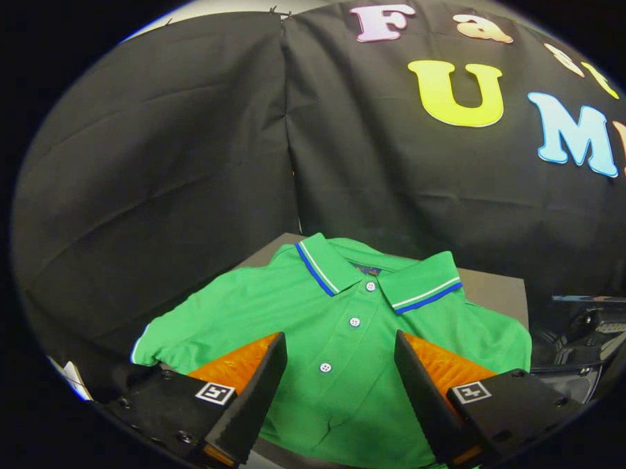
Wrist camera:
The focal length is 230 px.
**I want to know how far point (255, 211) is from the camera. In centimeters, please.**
77

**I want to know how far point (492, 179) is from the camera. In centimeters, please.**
53

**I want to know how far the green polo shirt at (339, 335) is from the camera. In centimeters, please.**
16

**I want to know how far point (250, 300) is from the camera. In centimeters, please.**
22

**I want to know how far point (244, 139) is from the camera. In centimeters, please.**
66

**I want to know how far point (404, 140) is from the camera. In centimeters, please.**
65

